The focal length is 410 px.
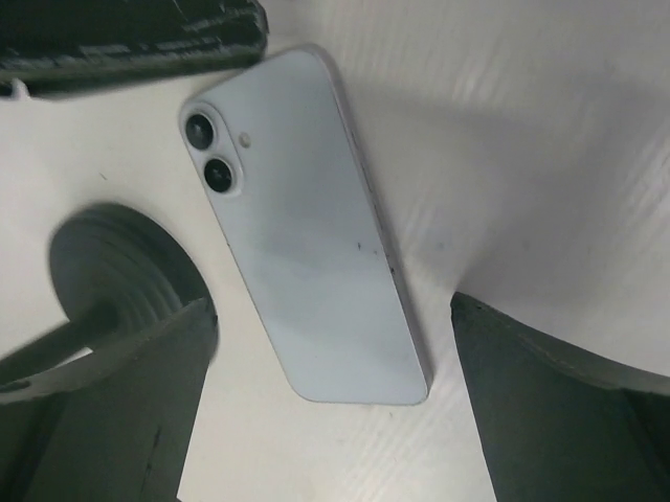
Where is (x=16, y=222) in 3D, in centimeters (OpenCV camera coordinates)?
(-20.6, -2.2, 26.0)

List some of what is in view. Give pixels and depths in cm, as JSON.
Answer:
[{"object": "phone", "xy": [309, 225], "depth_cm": 16.6}]

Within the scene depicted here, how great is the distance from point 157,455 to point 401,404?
0.367 ft

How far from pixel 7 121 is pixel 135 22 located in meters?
0.181

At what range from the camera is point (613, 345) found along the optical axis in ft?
0.441

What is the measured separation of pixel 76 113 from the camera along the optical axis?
7.73 inches

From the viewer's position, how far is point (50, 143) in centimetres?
21.4

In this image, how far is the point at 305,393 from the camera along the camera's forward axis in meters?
0.209

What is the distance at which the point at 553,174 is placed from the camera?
0.122m

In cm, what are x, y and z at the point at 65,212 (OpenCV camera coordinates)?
(-15.6, -2.5, 23.3)

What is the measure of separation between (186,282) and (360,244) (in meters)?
0.097

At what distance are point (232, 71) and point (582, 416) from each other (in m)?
0.151

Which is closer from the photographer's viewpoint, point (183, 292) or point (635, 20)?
point (635, 20)

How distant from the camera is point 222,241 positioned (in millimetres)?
190

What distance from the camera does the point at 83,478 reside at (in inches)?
2.88

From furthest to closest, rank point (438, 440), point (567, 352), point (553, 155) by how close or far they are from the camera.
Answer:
point (438, 440)
point (553, 155)
point (567, 352)

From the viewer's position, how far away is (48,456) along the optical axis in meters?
0.064
